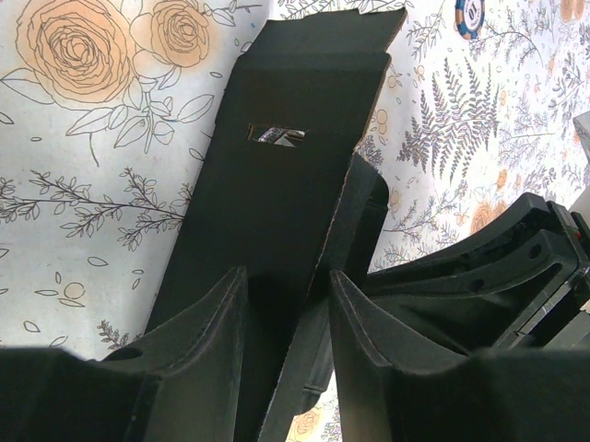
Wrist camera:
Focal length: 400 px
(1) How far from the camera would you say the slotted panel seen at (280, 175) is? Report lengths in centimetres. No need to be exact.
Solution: 15 cm.
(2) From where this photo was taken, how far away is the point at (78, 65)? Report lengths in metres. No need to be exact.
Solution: 0.14 m.
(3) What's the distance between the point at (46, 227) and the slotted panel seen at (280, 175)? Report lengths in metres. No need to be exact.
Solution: 0.09 m.
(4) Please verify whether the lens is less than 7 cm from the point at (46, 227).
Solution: No.
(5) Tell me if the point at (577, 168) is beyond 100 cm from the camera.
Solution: No.
